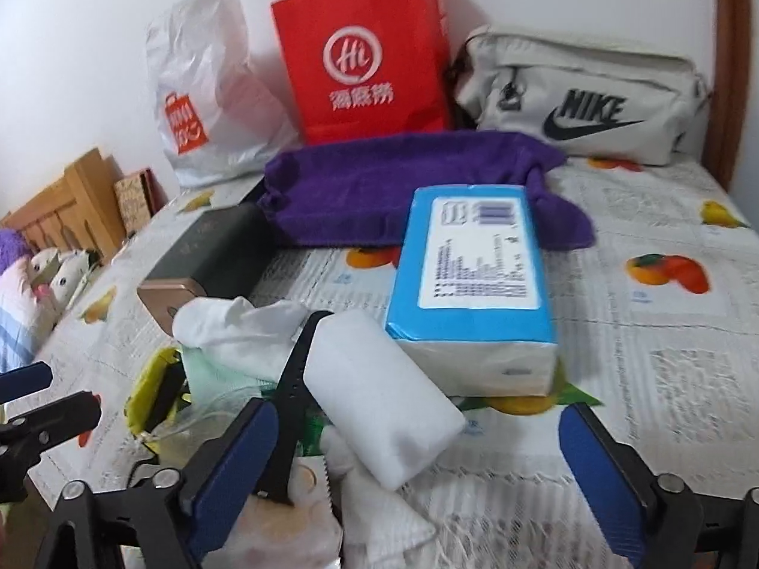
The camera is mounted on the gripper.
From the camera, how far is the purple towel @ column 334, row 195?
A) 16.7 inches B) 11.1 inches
A
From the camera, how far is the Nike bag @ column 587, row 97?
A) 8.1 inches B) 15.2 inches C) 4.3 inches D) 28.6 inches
B
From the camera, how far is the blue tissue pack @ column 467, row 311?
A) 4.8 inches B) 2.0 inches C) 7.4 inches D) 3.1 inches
C
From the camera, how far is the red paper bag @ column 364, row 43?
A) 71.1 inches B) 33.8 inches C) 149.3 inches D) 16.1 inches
D
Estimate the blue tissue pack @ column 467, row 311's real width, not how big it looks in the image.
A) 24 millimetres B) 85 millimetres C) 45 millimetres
B
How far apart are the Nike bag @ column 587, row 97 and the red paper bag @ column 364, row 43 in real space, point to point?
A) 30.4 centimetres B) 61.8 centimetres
A
